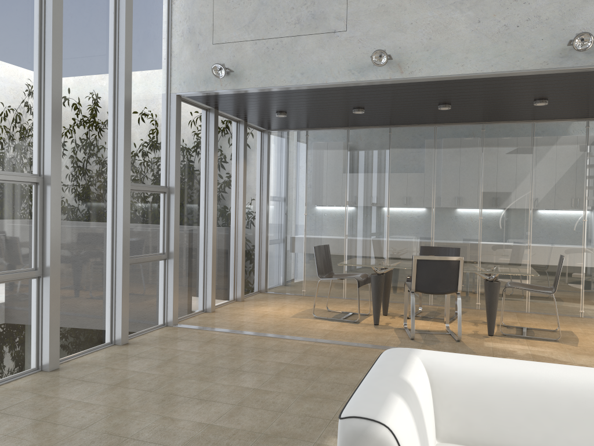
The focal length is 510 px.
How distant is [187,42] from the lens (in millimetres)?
5862

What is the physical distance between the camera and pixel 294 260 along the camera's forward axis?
838 centimetres

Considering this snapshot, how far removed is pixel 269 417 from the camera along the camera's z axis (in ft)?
11.2

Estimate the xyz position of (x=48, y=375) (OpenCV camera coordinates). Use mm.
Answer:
(-2013, 1233, 4167)

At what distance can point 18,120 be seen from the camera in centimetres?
404

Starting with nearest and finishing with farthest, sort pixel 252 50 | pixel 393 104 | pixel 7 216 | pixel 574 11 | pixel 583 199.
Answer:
1. pixel 7 216
2. pixel 574 11
3. pixel 252 50
4. pixel 393 104
5. pixel 583 199

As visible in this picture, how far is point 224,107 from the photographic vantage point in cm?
665

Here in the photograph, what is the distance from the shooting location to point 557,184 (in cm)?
711

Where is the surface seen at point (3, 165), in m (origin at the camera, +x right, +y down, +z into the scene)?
(-2.24, -0.44, 3.93)

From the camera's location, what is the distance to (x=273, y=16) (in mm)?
5509

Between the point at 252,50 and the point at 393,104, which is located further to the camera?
the point at 393,104

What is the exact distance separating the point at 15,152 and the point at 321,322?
12.7ft

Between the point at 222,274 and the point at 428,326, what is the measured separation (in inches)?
115

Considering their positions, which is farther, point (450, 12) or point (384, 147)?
point (384, 147)

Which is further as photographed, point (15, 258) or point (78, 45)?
point (78, 45)

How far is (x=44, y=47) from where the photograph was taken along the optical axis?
4.22 m

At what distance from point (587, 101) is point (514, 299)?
9.44 ft

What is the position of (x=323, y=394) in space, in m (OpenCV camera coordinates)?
(0.20, 1.29, 3.86)

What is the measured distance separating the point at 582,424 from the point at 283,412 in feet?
6.38

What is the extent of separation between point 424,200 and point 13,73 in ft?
18.4

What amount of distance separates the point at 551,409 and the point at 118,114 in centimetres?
449

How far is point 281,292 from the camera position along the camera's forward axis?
850cm

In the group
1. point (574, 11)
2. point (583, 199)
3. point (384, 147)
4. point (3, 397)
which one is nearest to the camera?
point (3, 397)
